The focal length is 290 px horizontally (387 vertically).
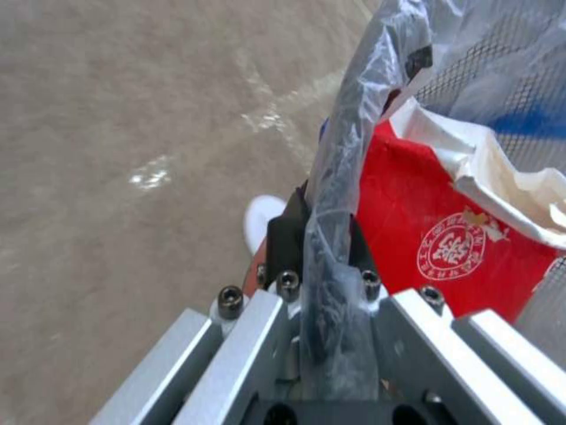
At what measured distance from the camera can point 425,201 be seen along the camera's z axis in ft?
0.474

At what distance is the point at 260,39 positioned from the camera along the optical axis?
726mm

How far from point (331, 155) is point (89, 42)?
2.062 feet

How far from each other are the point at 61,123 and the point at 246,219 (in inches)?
12.71

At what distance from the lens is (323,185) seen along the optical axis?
0.329 feet

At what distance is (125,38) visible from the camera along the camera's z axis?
0.578 meters

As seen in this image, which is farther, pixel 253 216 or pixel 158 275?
pixel 253 216

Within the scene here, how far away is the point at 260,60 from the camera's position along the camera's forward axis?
27.38 inches

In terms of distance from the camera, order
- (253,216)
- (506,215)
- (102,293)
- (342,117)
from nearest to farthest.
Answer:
1. (342,117)
2. (506,215)
3. (102,293)
4. (253,216)

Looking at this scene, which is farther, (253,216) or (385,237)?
(253,216)

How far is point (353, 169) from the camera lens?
10.0 centimetres

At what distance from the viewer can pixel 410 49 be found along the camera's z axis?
0.111 m

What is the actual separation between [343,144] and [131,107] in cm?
53.1

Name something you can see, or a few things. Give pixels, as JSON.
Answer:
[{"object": "clear liner bag", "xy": [339, 236]}]

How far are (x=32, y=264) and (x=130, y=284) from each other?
122mm

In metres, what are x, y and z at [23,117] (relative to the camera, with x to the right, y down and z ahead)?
(-0.404, -0.109, 0.447)

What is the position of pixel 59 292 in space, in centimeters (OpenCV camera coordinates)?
(-29.4, 8.1, 37.7)

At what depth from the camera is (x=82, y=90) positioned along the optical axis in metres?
0.500
